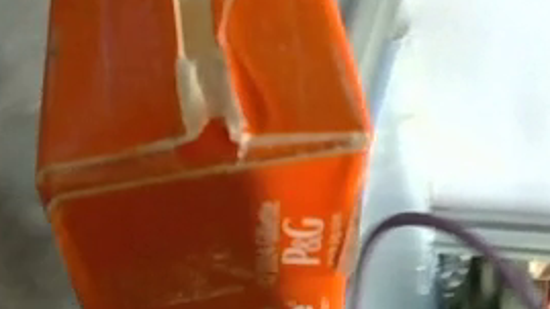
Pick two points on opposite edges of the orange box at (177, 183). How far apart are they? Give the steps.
Actual size ≈ 2.5 cm
Edge pixels: (37, 183), (362, 183)
Apparent size = 362 - 37 = 325 px
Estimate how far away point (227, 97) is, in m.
0.06
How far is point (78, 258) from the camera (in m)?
0.07
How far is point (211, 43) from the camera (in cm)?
6.4
